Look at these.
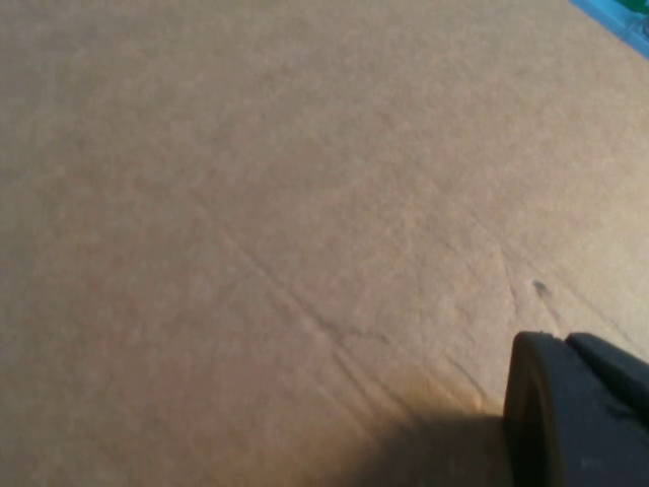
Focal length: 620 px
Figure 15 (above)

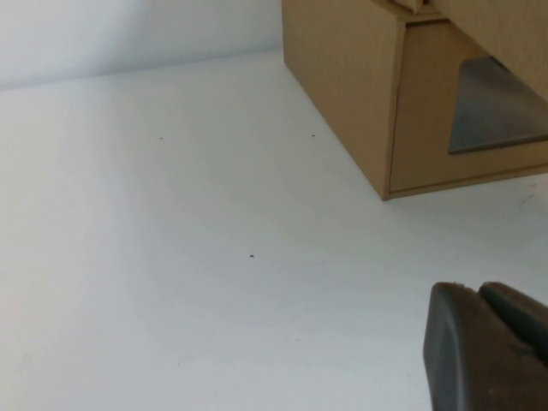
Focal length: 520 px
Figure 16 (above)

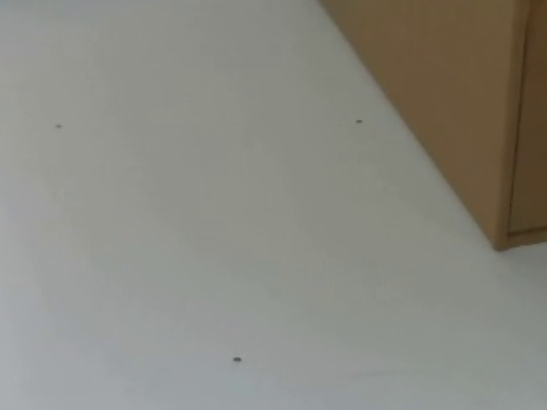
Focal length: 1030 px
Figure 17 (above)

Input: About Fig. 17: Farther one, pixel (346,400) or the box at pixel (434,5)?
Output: the box at pixel (434,5)
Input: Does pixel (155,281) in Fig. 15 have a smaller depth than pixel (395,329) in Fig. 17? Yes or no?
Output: yes
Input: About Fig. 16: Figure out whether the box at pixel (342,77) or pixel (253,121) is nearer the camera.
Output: the box at pixel (342,77)
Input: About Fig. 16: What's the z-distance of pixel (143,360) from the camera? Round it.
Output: 12 in
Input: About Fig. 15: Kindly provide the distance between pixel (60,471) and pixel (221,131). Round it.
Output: 3 in
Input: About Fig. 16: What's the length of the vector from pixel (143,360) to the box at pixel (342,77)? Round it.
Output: 12 in
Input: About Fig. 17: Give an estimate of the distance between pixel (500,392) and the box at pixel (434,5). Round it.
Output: 7 in
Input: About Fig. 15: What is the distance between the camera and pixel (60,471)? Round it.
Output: 4 in
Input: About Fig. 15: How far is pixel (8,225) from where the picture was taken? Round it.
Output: 4 in
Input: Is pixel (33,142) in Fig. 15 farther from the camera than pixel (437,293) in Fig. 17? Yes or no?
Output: no
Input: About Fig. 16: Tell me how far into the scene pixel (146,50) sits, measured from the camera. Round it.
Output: 28 in
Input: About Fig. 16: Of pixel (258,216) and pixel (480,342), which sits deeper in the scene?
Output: pixel (258,216)
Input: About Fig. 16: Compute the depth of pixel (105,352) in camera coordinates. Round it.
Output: 12 in
